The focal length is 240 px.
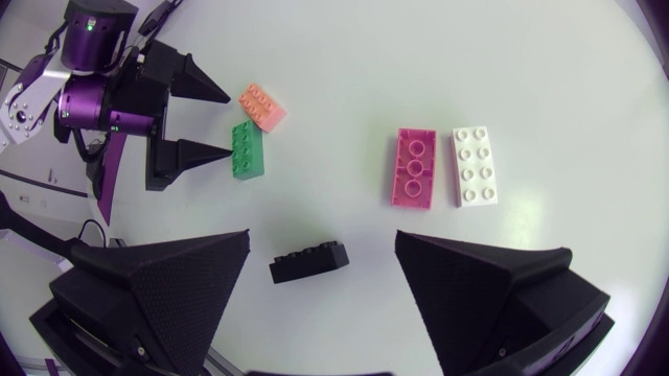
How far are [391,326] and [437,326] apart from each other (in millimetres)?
132

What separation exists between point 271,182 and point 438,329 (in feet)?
0.709

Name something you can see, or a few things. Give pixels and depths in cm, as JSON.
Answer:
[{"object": "black brick", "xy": [309, 262], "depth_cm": 18.3}, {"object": "magenta brick", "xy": [415, 168], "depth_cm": 18.1}, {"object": "white brick", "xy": [475, 163], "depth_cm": 15.7}]

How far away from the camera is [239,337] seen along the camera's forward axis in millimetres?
231

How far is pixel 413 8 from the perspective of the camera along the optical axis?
0.225 m

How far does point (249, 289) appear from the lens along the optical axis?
23.8cm

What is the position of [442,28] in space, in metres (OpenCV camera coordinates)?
(0.131, -0.165, 0.206)

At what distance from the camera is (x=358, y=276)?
196mm

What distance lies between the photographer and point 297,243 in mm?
225

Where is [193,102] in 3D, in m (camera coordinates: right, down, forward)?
(-0.230, -0.127, 0.356)

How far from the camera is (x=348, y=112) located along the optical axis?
23.1 centimetres

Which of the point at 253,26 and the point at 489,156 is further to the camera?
the point at 253,26

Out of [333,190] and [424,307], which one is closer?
[424,307]

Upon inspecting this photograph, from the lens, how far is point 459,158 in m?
0.164

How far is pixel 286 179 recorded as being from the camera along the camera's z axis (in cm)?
24.4

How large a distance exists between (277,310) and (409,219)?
0.535ft

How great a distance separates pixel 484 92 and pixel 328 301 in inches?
9.71

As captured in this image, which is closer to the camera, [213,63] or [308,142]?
[308,142]
